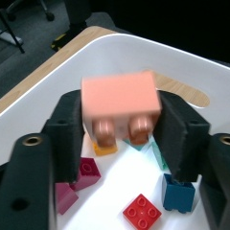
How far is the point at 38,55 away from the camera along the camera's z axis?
157.5cm

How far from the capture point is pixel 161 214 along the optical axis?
249 mm

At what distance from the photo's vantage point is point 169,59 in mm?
215

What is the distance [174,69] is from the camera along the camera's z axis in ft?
0.72

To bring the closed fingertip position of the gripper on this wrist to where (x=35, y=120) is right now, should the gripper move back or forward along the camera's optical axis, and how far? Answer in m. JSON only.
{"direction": "forward", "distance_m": 0.099}

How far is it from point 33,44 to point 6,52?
0.23m

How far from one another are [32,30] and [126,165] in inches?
73.61

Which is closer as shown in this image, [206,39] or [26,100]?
[26,100]

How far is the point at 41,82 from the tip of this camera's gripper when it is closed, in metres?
0.11

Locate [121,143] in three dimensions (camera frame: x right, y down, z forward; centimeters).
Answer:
(0.9, 4.2, 31.0)

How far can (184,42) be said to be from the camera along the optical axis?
1034 millimetres

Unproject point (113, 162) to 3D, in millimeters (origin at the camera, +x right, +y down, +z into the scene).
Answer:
(-2, 67, 294)

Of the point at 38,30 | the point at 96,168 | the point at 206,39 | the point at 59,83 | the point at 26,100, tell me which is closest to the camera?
the point at 26,100

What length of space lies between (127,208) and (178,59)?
17.2cm

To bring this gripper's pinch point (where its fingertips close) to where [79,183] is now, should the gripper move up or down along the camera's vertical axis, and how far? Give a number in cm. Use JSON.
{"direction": "down", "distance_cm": 9.1}

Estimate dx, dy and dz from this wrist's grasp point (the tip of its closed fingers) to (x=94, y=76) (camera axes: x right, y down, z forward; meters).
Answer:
(-0.025, -0.042, 0.143)

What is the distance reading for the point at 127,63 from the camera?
0.829ft

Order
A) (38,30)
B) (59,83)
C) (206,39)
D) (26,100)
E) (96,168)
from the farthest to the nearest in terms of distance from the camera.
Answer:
(38,30) > (206,39) > (96,168) > (59,83) > (26,100)

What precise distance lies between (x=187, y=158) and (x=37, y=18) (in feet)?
7.13

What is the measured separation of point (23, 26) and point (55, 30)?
0.33m

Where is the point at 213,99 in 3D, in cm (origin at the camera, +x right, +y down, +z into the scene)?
(9.8, -1.6, 21.3)

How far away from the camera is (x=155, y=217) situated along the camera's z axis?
0.23 meters

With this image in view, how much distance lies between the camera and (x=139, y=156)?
0.30 metres

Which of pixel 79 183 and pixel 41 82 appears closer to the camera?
pixel 41 82

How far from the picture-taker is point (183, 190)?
233mm

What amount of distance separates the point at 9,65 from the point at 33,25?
534 mm

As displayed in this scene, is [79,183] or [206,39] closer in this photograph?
[79,183]
